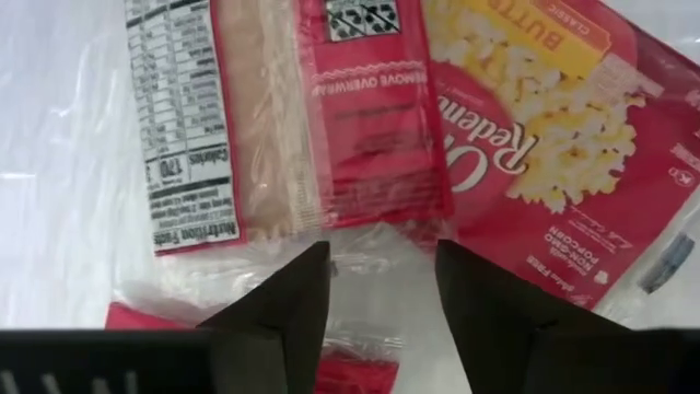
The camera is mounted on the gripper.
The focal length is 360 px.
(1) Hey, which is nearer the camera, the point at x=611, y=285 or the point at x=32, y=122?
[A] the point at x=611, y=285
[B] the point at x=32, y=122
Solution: A
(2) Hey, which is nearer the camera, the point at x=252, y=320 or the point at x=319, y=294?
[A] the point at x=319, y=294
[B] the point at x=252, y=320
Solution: B
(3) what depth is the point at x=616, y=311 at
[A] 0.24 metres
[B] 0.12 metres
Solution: B
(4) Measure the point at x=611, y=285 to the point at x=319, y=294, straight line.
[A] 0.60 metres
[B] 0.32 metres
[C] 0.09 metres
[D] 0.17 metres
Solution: C
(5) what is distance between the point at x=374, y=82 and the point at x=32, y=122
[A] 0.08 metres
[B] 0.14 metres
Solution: B
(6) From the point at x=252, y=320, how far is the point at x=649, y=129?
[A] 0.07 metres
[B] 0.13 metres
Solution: B
